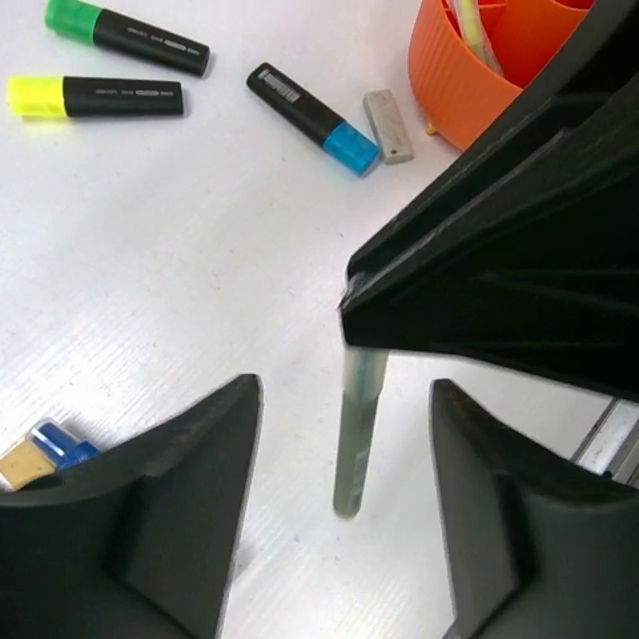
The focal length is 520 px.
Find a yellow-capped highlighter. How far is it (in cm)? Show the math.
Location: (61, 96)
Edges: (95, 79), (95, 116)
Size in the image = 116 − 79 = 37 px
Physical size ≈ 2.4 cm
Depth = focal length × physical size / size in the image = 520 × 2.4 / 37 = 33.7 cm
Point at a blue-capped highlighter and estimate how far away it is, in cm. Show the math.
Location: (330, 132)
Edges: (255, 71), (372, 165)
Size in the image = √((372 − 255)² + (165 − 71)²) = 150 px
Physical size ≈ 10.6 cm
Depth = focal length × physical size / size in the image = 520 × 10.6 / 150 = 36.7 cm
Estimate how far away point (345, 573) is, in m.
0.311
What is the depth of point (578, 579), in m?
0.055
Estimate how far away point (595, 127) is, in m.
0.086
